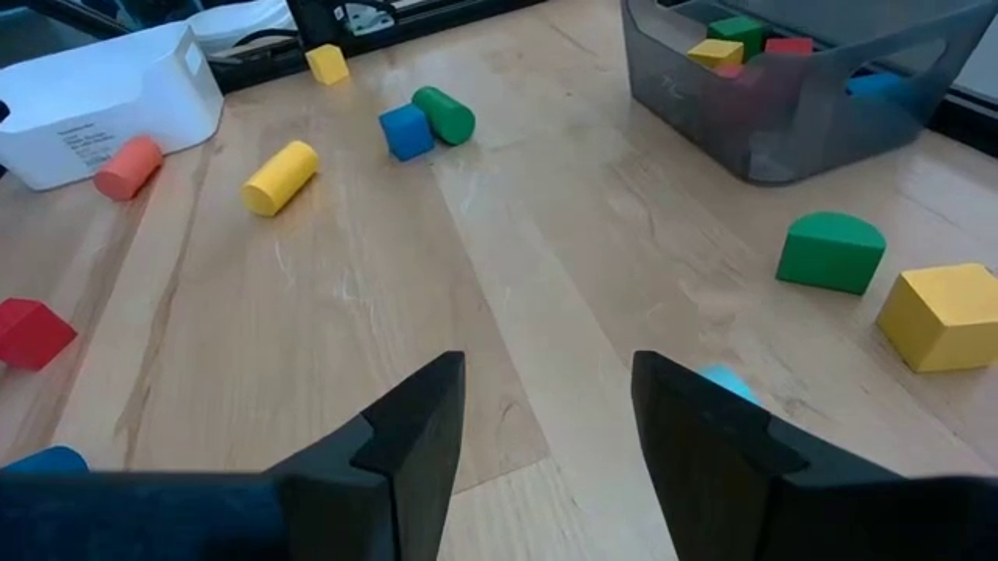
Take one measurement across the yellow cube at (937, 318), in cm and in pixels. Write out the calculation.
Real size ~ 4.2 cm
Edge pixels: (934, 267), (942, 371)
Size in pixels = sqrt((942 - 934)**2 + (371 - 267)**2) = 104 px
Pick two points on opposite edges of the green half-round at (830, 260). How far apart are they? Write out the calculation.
Real size ~ 3.6 cm
Edge pixels: (825, 287), (840, 212)
Size in pixels = sqrt((840 - 825)**2 + (287 - 212)**2) = 76 px
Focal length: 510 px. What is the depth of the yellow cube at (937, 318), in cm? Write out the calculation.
Distance = focal length * real size / size in pixels = 510 * 4.2 / 104 = 20.6 cm
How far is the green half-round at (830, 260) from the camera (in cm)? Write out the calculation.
Distance = focal length * real size / size in pixels = 510 * 3.6 / 76 = 24.2 cm
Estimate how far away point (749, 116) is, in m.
0.280
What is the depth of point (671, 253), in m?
0.279
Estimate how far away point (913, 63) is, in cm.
26.8
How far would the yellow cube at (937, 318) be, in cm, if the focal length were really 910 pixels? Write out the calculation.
Distance = focal length * real size / size in pixels = 910 * 4.2 / 104 = 36.8 cm
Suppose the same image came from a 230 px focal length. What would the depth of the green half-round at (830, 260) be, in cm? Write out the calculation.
Distance = focal length * real size / size in pixels = 230 * 3.6 / 76 = 10.9 cm
